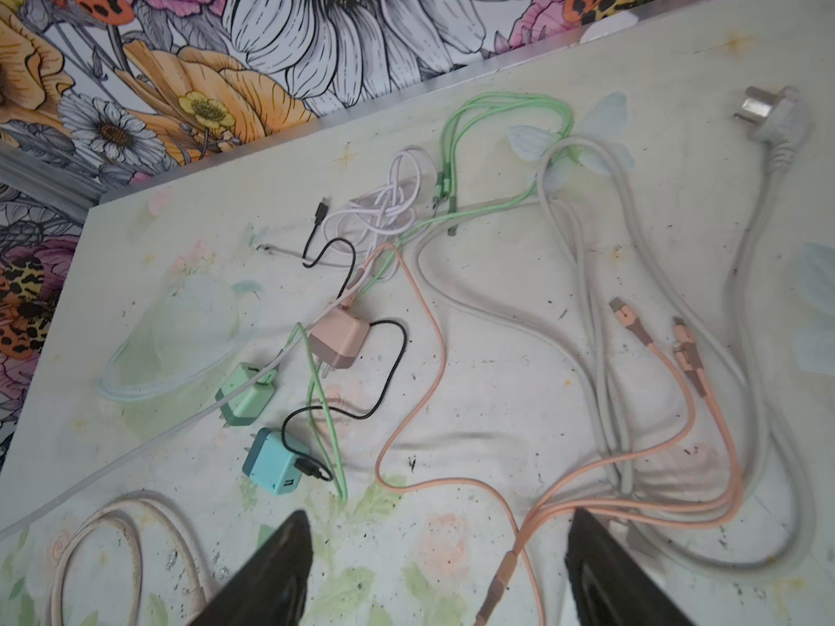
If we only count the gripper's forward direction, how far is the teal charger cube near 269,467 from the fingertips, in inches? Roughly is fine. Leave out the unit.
6
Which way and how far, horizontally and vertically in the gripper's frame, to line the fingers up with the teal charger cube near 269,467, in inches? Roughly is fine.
left: 6; down: 6
